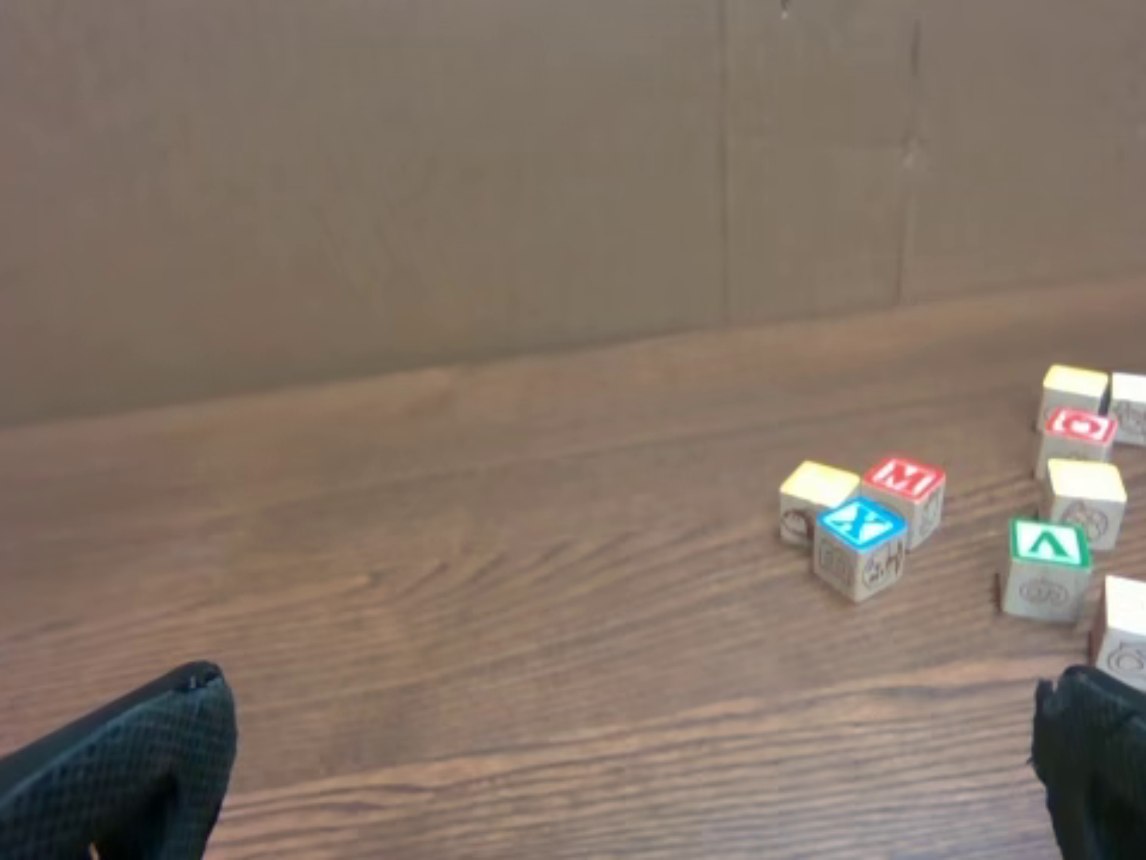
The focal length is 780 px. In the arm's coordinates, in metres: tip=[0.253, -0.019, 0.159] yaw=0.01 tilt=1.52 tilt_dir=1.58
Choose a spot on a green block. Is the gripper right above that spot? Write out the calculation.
Green block: at (1042, 569)
Where the gripper would land: below the image
Gap right in the image ≈ 0.160 m
Gap up in the image ≈ 0.180 m
Image right, in the arm's axes = (cos(yaw), sin(yaw)) = (cos(0.01), sin(0.01)) = (1.000, 0.010)
Image up, in the arm's axes = (-sin(yaw), cos(yaw)) = (-0.010, 1.000)
Move = gap right × image right + gap up × image up = 0.160 × (1.000, 0.010) + 0.180 × (-0.010, 1.000) = (0.158, 0.182) m
Goal = tip + move = (0.253, -0.019) + (0.158, 0.182) = (0.411, 0.163) m
Distance to move = √(0.158² + 0.182²) = 0.241 m
Lined up (within 0.02 m)? 0.241 ≥ 0.02, so no
